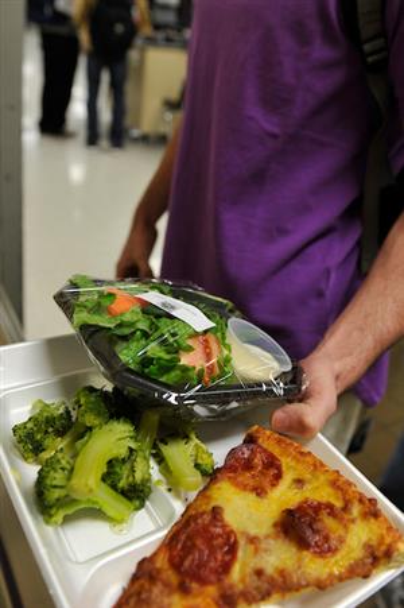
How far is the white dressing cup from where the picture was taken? About 628 millimetres
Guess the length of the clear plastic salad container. About 180 millimetres
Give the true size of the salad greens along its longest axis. About 124 millimetres
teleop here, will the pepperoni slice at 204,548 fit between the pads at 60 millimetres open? Yes
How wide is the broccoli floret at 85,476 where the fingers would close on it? About 59 millimetres
